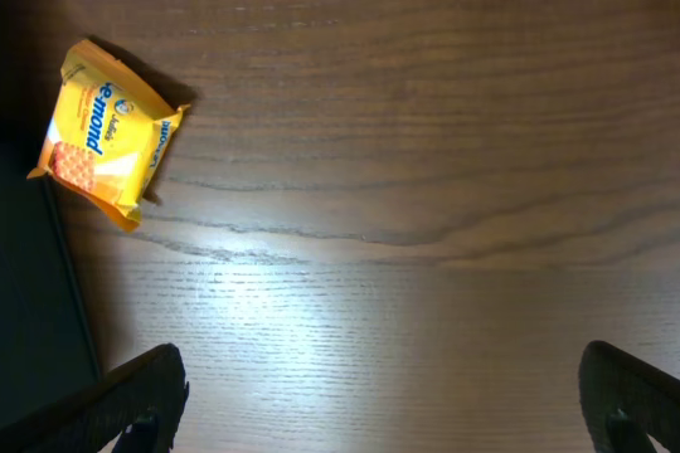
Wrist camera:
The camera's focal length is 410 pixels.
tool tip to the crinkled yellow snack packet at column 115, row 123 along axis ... 5.2 in
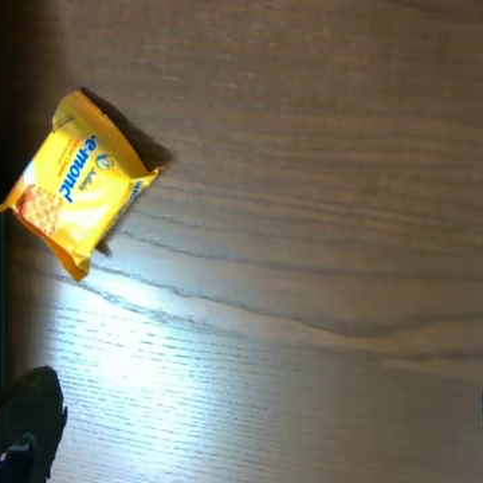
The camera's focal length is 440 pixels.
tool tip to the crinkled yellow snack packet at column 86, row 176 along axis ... 5.5 in
